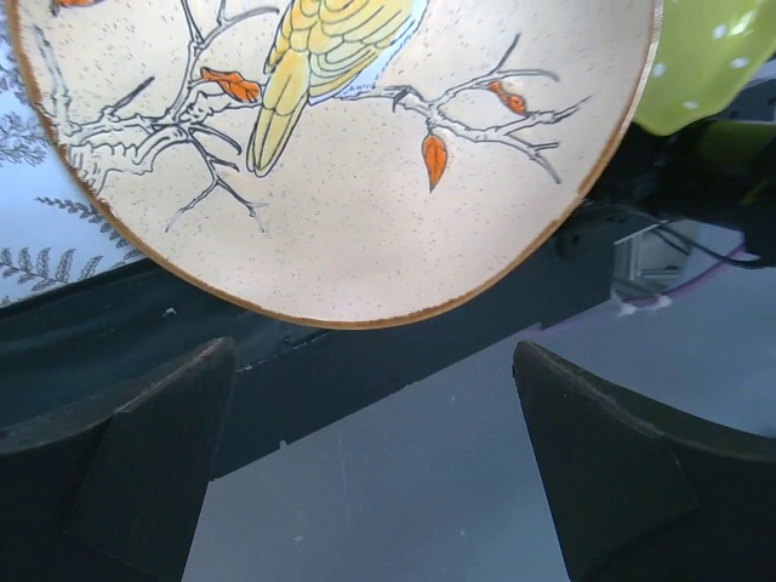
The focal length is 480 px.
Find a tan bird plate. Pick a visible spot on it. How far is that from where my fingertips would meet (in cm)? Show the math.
Where the fingertips would meet: pixel (374, 353), depth ≈ 14.9 cm
Tan bird plate: pixel (332, 163), depth ≈ 18.8 cm
Ahead = object depth - fingertip depth = 18.8 - 14.9 = 3.9 cm
Right of the fingertips ≈ -1.7 cm
Down from the fingertips ≈ -7.0 cm
Total distance = √(ahead² + right² + down²) = √(3.9² + (-1.7)² + (-7.0)²) = 8.2 cm
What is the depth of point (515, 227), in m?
0.19
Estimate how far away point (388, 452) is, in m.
0.30
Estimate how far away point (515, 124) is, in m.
0.18
